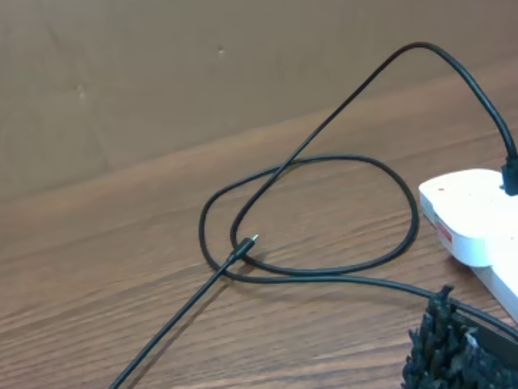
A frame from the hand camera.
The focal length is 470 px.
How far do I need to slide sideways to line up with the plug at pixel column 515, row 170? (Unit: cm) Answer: Right 18.9 cm
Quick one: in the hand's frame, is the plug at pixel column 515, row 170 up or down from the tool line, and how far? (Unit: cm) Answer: Down 5.0 cm
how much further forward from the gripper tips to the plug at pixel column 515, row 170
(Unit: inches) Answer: 6.8 in
